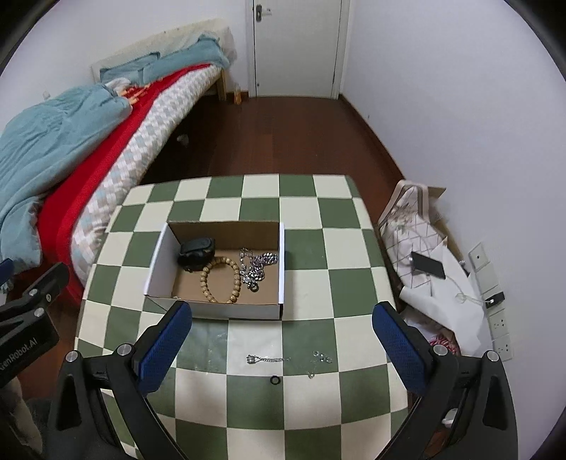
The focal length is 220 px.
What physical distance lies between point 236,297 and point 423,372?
0.924ft

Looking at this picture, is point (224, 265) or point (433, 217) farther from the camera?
point (433, 217)

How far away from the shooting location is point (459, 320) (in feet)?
1.45

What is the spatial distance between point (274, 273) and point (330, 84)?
7.424ft

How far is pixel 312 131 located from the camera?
147.0 cm

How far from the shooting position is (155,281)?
261 millimetres

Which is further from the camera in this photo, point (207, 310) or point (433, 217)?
point (433, 217)

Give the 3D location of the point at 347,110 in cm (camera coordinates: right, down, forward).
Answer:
(62.8, -125.0, 177.2)

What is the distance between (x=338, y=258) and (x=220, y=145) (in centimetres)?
129.3

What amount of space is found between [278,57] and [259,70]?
0.23m

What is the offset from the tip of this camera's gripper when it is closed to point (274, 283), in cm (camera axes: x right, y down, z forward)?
(-1.2, 3.0, 19.7)

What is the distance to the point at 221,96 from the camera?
1.81 metres

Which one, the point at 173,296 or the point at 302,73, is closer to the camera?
the point at 173,296

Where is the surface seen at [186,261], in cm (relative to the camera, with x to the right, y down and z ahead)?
(-15.0, 3.3, 31.9)

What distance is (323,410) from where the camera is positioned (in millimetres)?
221

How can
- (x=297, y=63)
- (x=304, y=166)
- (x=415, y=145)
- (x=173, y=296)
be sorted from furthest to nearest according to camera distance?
1. (x=297, y=63)
2. (x=304, y=166)
3. (x=415, y=145)
4. (x=173, y=296)

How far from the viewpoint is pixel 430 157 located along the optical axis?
810mm

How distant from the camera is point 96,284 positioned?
0.996 ft

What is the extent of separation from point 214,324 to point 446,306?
61.8cm

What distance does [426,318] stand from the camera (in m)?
0.56

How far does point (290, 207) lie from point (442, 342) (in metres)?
0.61

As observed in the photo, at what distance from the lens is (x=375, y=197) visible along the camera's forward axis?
3.610ft

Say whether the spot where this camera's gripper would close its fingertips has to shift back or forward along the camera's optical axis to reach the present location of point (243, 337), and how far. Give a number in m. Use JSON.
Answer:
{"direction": "forward", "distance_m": 0.150}

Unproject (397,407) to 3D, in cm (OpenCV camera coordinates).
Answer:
(16.7, 24.2, 21.3)

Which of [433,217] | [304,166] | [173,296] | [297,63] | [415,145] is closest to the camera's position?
[173,296]

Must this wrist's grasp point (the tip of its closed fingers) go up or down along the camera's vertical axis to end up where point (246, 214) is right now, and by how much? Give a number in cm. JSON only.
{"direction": "up", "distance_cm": 8.4}

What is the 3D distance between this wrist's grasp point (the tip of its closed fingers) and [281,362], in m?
0.18
